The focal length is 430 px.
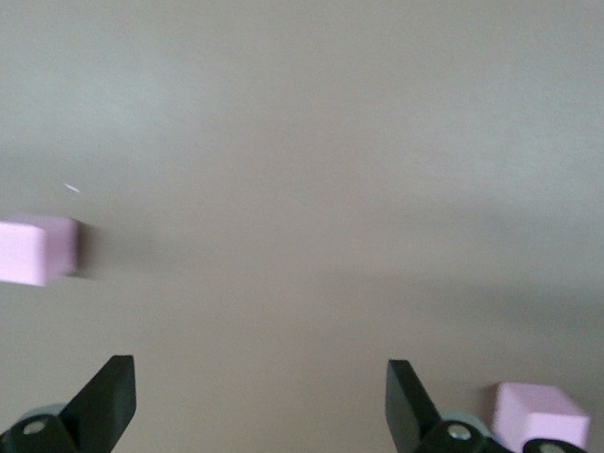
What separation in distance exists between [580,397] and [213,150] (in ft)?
1.639

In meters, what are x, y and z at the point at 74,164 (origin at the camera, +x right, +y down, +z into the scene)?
(-0.250, -0.069, 0.459)

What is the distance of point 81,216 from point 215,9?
267mm

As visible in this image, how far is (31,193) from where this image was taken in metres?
0.464

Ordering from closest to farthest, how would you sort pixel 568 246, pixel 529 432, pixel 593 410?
1. pixel 529 432
2. pixel 568 246
3. pixel 593 410

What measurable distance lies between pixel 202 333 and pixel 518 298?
35.6 centimetres

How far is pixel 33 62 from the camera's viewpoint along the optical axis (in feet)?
1.449

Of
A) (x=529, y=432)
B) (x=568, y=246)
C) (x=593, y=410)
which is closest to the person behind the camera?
(x=529, y=432)

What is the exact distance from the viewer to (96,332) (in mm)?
489

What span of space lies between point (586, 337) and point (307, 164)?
36.8cm

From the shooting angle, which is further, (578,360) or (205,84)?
(578,360)

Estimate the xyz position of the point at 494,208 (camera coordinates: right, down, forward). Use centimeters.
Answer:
(20.7, -2.0, 46.5)

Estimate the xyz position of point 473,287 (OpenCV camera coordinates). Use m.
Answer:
(0.189, 0.068, 0.479)

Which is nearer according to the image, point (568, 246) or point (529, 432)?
point (529, 432)

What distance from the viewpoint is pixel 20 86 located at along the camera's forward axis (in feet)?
1.462

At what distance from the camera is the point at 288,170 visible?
460mm

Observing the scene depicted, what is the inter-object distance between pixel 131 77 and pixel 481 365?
501 millimetres

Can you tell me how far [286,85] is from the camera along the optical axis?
17.54 inches

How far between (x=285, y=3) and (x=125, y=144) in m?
0.224

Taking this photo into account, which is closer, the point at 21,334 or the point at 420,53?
the point at 420,53

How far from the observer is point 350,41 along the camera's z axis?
0.439m

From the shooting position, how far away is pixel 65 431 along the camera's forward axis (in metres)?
0.104

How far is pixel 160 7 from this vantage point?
0.433 metres
